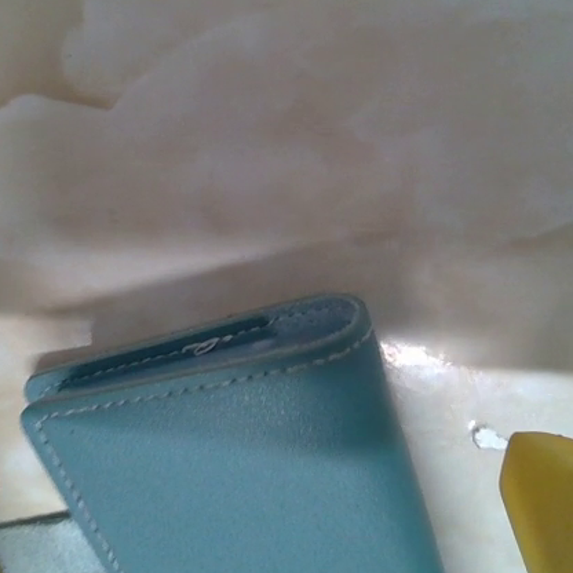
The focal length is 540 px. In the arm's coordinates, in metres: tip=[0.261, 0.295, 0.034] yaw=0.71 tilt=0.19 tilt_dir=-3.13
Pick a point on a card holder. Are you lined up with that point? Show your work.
Card holder: pixel (234, 448)
Going straight down, the gripper lands at: (251, 448)
Gap right in the picture ≈ -0.003 m
Gap up in the picture ≈ -0.001 m
Picture right, in the arm's axes = (cos(yaw), sin(yaw)) = (cos(0.71), sin(0.71)) = (0.758, 0.652)
Picture up, in the arm's axes = (-sin(yaw), cos(yaw)) = (-0.652, 0.758)
Move = gap right × picture right + gap up × picture up = -0.003 × (0.758, 0.652) + (-0.001) × (-0.652, 0.758) = (-0.002, -0.003) m
Target = tip + move = (0.261, 0.295) + (-0.002, -0.003) = (0.259, 0.292) m
Length of the move = √((-0.002)² + (-0.003)²) = 0.004 m
Lined up (within 0.02 m)? 0.004 < 0.02, so yes
